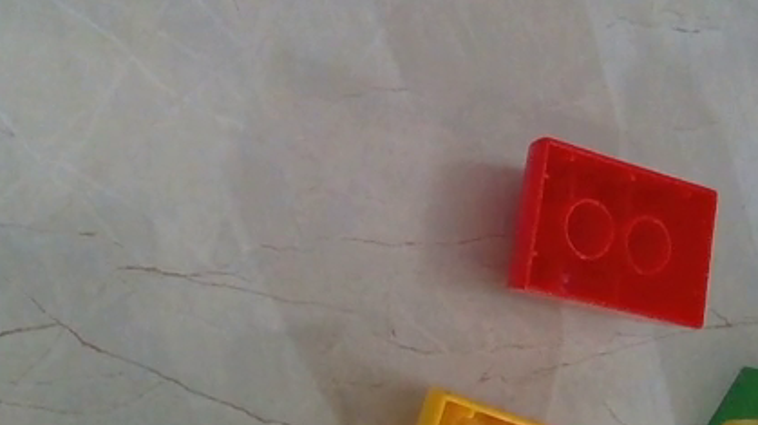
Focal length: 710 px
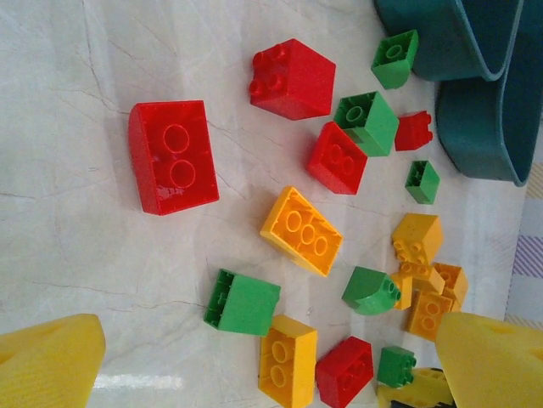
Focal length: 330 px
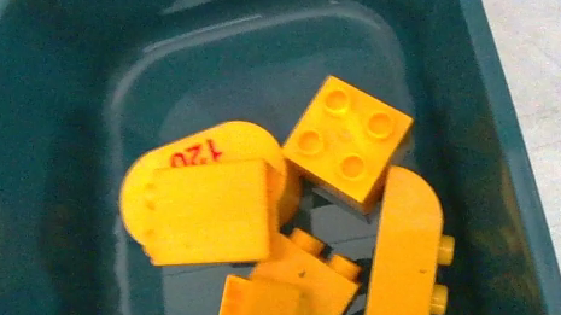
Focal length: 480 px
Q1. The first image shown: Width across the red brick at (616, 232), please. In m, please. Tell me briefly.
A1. Somewhere near 0.031 meters.

